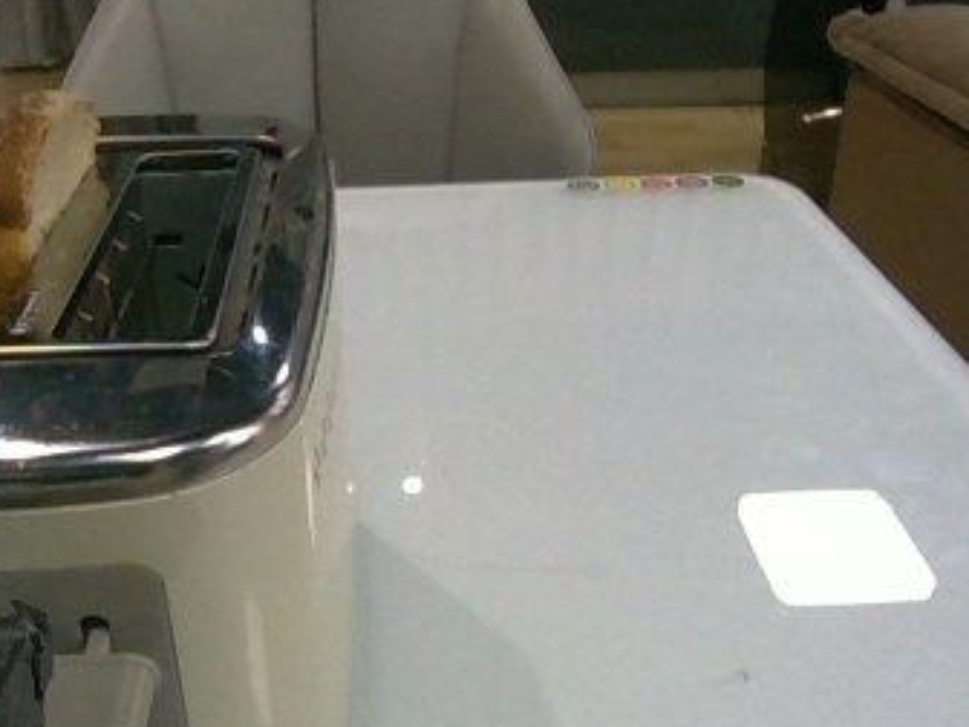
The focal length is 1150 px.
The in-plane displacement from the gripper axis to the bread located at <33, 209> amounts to 11.0 centimetres left and 5.9 centimetres down.
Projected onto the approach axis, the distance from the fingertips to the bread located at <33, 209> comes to 23.7 centimetres.
